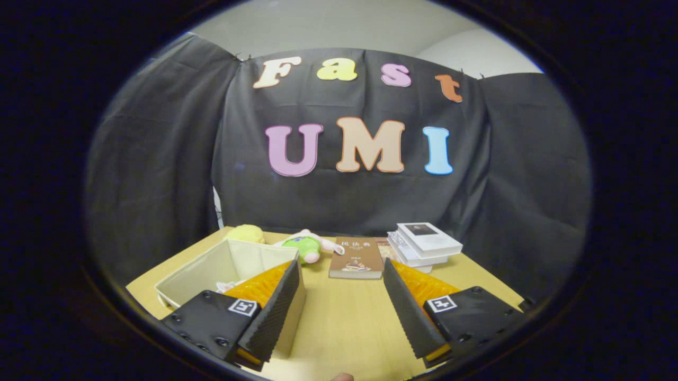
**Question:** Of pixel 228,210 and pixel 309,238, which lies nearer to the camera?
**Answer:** Pixel 309,238.

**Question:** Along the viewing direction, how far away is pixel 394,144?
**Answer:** About 846 mm.

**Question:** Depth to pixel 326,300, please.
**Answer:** About 376 mm.

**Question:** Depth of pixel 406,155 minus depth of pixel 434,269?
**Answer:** About 344 mm.

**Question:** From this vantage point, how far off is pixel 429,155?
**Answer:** About 853 mm.

